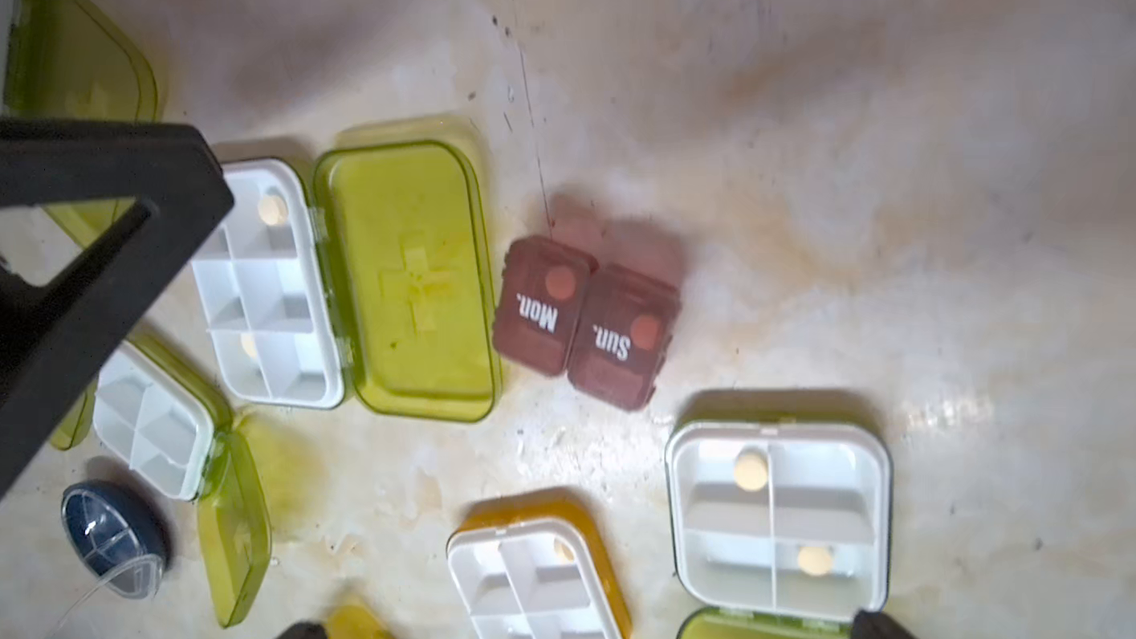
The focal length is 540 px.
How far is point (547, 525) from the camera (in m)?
0.215
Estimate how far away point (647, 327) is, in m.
0.166
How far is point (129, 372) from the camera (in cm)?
26.8
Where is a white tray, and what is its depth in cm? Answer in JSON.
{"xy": [783, 549], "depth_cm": 17.9}
